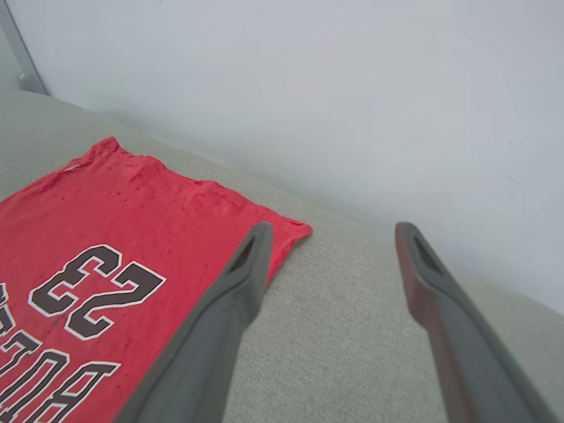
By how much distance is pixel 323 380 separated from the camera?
0.270 meters

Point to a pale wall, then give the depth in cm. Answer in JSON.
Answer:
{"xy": [369, 83], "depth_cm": 44.8}

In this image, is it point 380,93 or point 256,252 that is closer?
point 256,252

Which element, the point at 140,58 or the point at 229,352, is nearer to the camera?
the point at 229,352

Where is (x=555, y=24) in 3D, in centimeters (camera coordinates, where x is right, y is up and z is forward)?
(30.1, 21.0, 29.3)

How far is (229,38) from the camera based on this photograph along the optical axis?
53.6 cm

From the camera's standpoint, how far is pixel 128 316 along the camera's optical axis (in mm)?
305

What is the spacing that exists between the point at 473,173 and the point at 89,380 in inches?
20.26

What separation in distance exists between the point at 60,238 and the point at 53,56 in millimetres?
731

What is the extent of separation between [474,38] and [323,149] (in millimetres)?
286

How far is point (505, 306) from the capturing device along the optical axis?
0.344 metres

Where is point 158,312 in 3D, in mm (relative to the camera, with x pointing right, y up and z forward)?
(-115, -95, 309)

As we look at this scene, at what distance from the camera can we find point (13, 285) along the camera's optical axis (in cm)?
32.4

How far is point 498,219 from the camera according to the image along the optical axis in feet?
1.481

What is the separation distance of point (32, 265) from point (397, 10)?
0.505m

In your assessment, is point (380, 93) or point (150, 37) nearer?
point (380, 93)

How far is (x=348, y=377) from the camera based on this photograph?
272mm

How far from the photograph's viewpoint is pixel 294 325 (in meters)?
0.305
